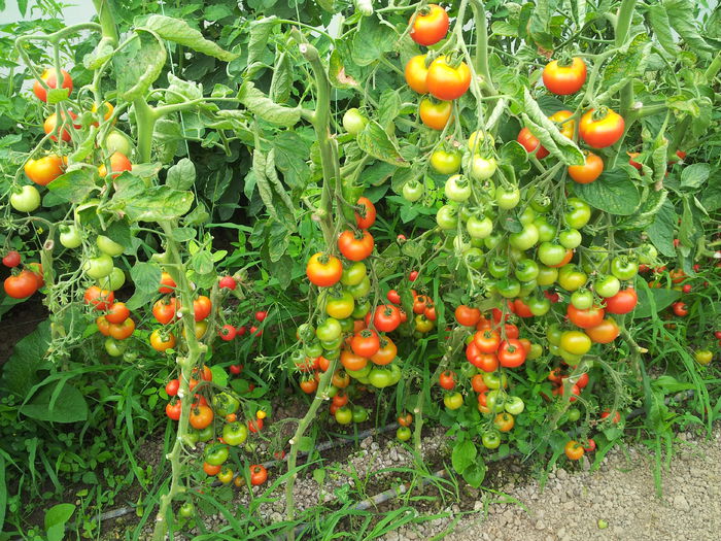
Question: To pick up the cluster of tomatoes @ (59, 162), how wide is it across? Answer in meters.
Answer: 0.145 meters.

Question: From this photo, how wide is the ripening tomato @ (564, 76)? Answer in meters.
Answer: 0.057 meters.

